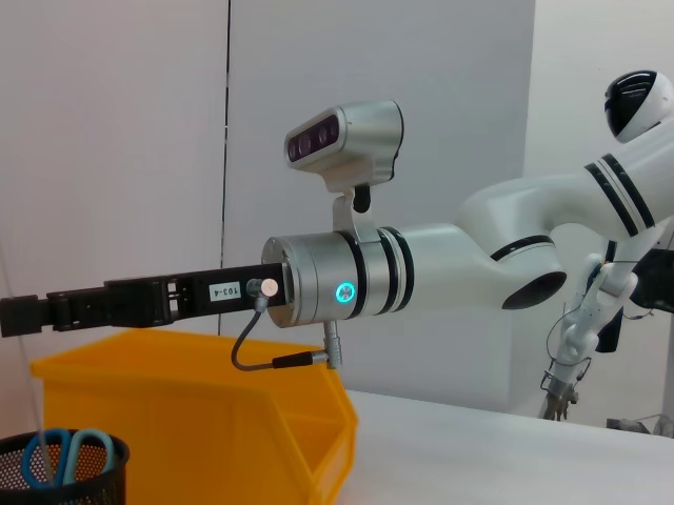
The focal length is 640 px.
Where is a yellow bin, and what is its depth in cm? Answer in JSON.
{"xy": [216, 433], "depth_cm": 43.5}
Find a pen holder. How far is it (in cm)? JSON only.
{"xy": [97, 488], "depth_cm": 32.1}
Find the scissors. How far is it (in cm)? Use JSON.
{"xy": [71, 442], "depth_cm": 37.0}
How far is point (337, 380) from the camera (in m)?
0.550
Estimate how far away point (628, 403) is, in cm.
229.7
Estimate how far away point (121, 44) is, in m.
0.670
